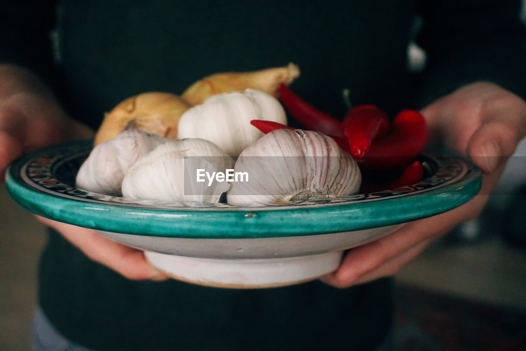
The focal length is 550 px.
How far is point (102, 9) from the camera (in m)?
0.44
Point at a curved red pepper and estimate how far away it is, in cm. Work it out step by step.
Pixel: (275, 126)
Edge pixels: (250, 122), (348, 144)
Span in the image = sqrt((348 - 250)^2 + (144 - 122)^2) = 100 px
Real span ≈ 5.2 cm
Distance = focal length * real span / span in the image = 550 * 5.2 / 100 = 28.6 cm
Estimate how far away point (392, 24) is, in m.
0.44
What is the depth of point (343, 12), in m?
0.43
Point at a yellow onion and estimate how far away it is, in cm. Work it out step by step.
Pixel: (241, 83)
Edge pixels: (183, 93), (298, 73)
Span in the image = sqrt((298 - 183)^2 + (93 - 73)^2) = 117 px
Real span ≈ 7.6 cm
Distance = focal length * real span / span in the image = 550 * 7.6 / 117 = 35.7 cm
